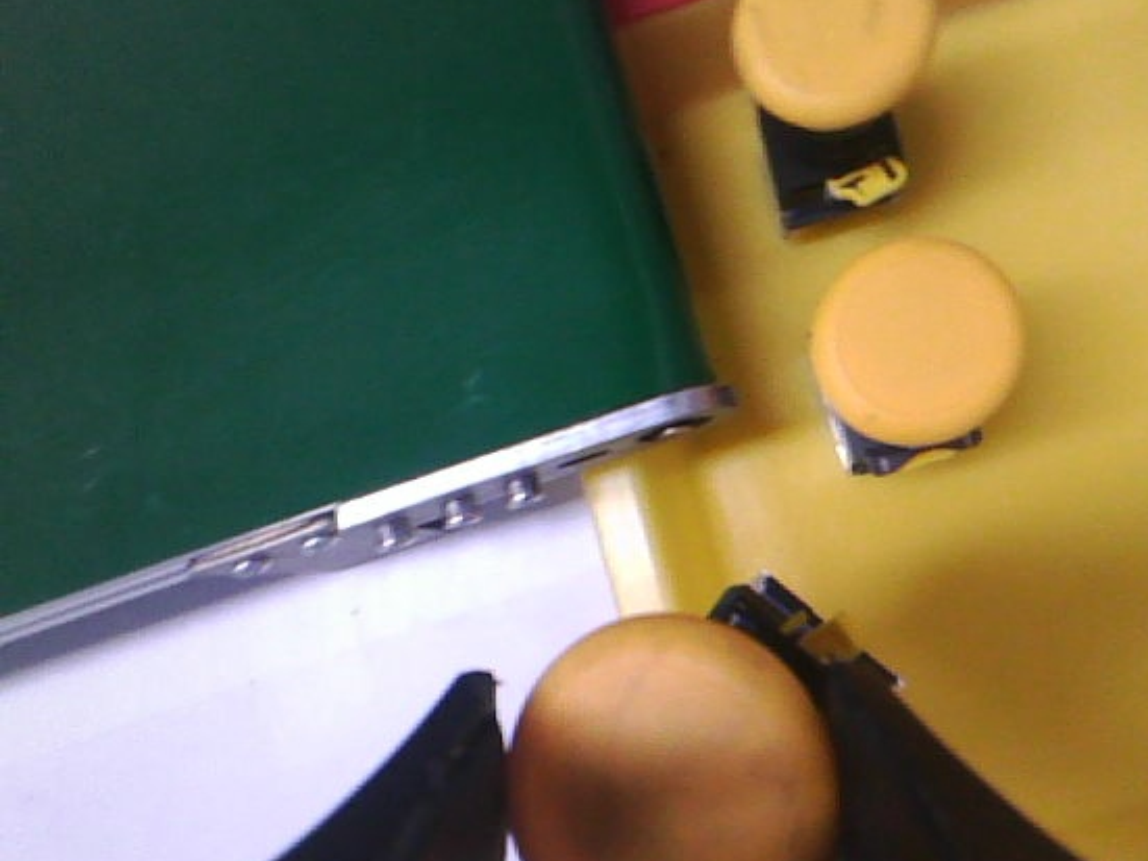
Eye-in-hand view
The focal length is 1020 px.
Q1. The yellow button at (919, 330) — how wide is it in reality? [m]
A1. 0.037

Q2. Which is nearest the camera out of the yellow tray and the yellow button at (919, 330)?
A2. yellow button

